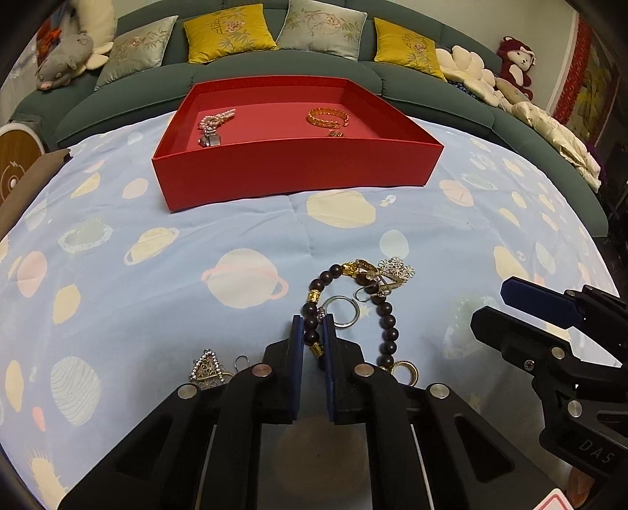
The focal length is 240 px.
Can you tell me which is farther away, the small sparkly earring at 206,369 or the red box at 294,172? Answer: the red box
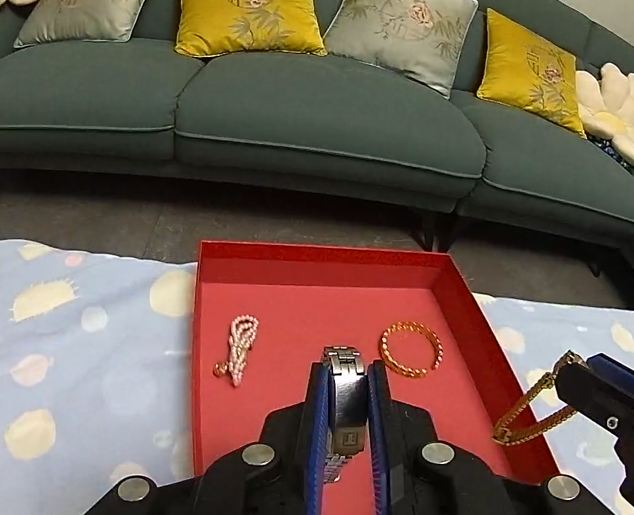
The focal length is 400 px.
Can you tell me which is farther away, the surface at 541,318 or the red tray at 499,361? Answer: the surface at 541,318
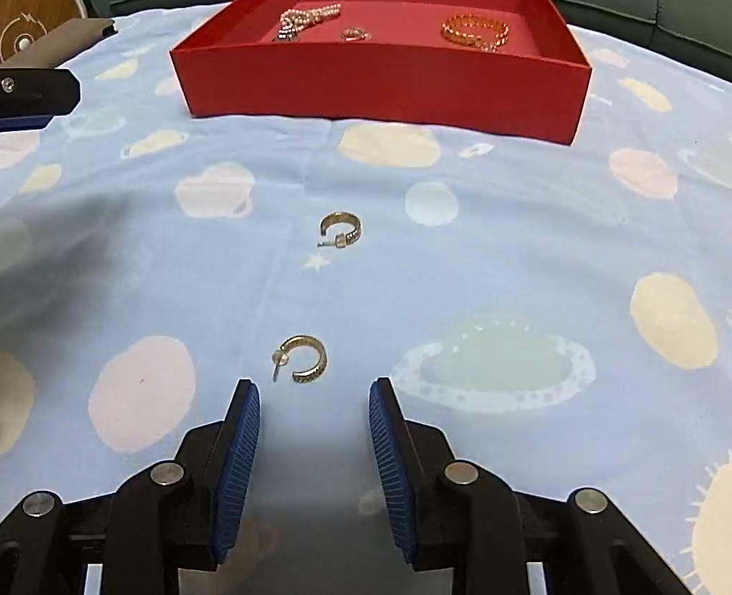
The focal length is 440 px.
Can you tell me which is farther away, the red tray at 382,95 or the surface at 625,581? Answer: the red tray at 382,95
